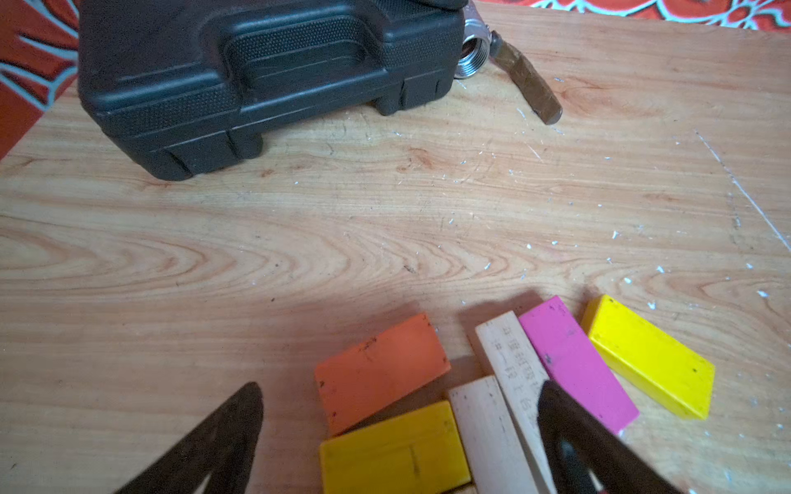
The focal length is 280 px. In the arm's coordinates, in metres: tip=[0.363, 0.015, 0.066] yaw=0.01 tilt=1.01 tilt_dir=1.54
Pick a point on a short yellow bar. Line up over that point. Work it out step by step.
Short yellow bar: at (641, 352)
Where the gripper would land: (396, 400)
Gap right in the image ≈ 0.127 m
Gap up in the image ≈ 0.020 m
Image right, in the arm's axes = (cos(yaw), sin(yaw)) = (cos(0.01), sin(0.01)) = (1.000, 0.010)
Image up, in the arm's axes = (-sin(yaw), cos(yaw)) = (-0.010, 1.000)
Move = gap right × image right + gap up × image up = 0.127 × (1.000, 0.010) + 0.020 × (-0.010, 1.000) = (0.127, 0.021) m
New position = tip + move = (0.363, 0.015) + (0.127, 0.021) = (0.490, 0.036) m
Distance to move = √(0.127² + 0.021²) = 0.129 m
Lined up already (within 0.02 m)? 0.129 ≥ 0.02, so no
